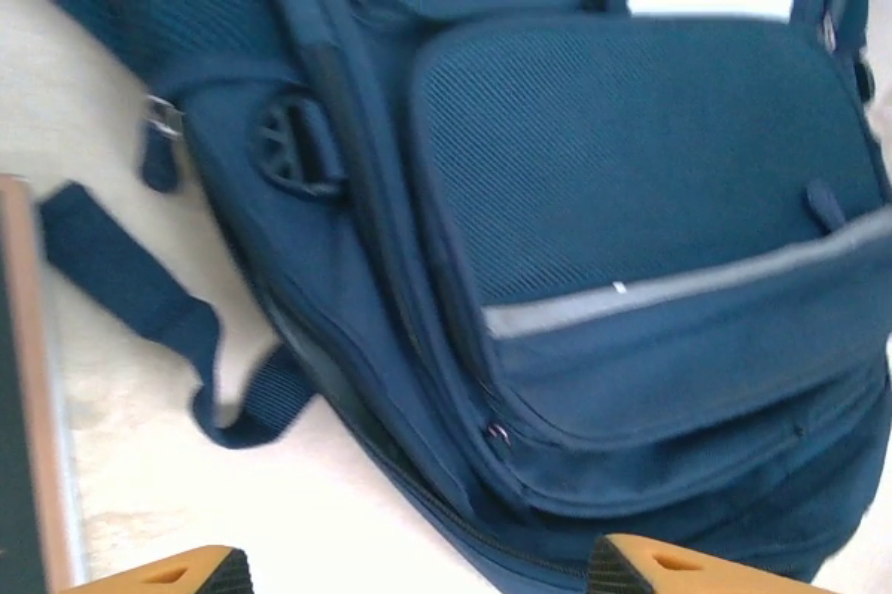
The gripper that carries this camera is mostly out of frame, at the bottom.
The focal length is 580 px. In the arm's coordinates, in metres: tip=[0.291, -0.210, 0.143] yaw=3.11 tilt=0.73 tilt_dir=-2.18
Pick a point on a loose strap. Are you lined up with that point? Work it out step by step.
Loose strap: pixel (131, 283)
Where the gripper would land if lowered straight down: (255, 492)
Offset right in the picture ≈ -0.044 m
Offset up in the picture ≈ 0.070 m
Picture right, in the arm's axes = (cos(yaw), sin(yaw)) = (cos(3.11), sin(3.11)) = (-1.000, 0.032)
Picture up, in the arm's axes = (-sin(yaw), cos(yaw)) = (-0.032, -1.000)
Move = offset right × picture right + offset up × picture up = -0.044 × (-1.000, 0.032) + 0.070 × (-0.032, -1.000) = (0.042, -0.071) m
New position = tip + move = (0.291, -0.210) + (0.042, -0.071) = (0.333, -0.281) m
Distance to move = √(0.042² + (-0.071)²) = 0.082 m
Lined up (within 0.02 m)? 0.082 ≥ 0.02, so no
